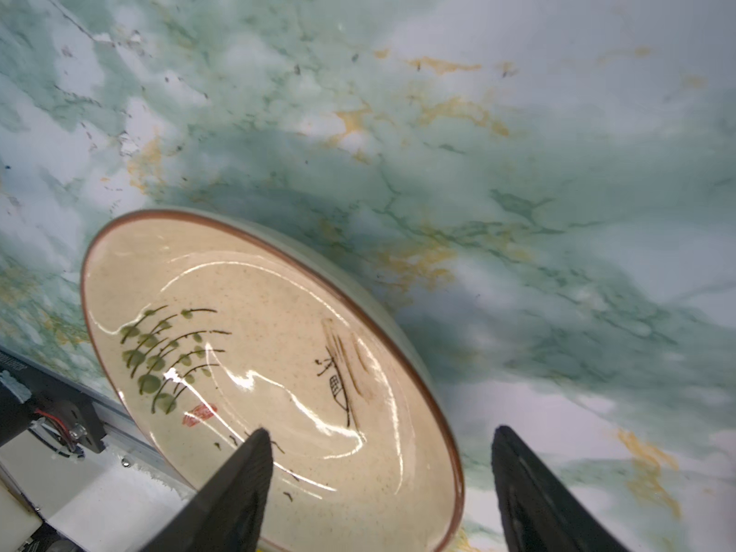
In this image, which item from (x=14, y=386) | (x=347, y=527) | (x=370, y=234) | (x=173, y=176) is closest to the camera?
(x=370, y=234)

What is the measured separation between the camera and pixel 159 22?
0.343 ft

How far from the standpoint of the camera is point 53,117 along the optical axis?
0.463 ft

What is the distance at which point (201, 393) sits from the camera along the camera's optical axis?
0.17m

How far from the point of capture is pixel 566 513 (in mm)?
62

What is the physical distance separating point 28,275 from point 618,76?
1.054 feet

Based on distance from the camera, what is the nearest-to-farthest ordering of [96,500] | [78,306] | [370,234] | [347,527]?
[370,234] → [347,527] → [78,306] → [96,500]

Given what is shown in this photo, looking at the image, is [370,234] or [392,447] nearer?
[370,234]

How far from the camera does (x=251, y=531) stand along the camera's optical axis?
8.5 cm

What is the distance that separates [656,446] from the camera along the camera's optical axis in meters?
0.10

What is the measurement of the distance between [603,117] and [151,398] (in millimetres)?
216

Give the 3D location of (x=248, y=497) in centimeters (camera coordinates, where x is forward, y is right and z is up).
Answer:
(8.2, -3.1, -5.4)

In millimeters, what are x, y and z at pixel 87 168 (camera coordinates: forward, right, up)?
(147, -133, 48)

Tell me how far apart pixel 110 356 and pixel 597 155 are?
0.21m

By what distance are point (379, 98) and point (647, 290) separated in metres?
0.09

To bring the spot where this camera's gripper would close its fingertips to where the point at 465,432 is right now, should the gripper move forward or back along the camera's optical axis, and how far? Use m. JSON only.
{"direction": "forward", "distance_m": 0.034}

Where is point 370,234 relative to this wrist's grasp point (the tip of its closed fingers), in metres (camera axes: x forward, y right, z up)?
(0.013, -0.001, 0.063)

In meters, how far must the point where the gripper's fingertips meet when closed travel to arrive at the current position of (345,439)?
0.06

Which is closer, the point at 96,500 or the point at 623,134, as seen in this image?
the point at 623,134

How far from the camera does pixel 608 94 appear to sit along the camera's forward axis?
0.07 m

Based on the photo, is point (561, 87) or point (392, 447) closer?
point (561, 87)

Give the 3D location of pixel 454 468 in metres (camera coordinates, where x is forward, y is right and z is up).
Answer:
(0.091, 0.026, -0.053)

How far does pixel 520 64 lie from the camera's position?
0.248 ft

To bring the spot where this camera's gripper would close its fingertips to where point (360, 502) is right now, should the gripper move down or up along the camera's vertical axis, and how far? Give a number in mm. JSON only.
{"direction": "down", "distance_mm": 52}

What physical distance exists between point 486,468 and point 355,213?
0.381 feet

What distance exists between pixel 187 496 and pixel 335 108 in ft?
1.04

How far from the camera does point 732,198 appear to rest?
0.236 feet
